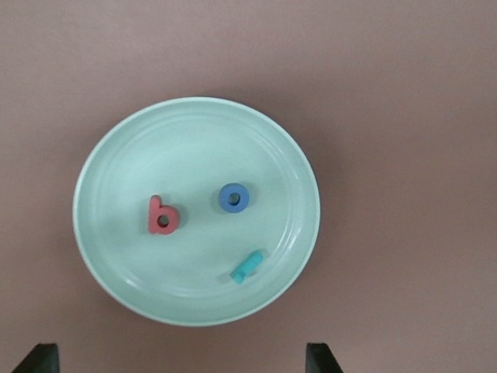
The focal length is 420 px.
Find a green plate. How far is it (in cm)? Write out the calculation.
Position in the image: (179, 149)
Edges: (73, 211), (319, 211)
Span in pixels = 319 - 73 = 246 px
Actual span ≈ 19.7 cm
Distance from the camera = focal length × actual span / span in pixels = 420 × 19.7 / 246 = 33.6 cm
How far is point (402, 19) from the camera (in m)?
0.32
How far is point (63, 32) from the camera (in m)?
0.31
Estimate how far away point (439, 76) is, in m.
0.34
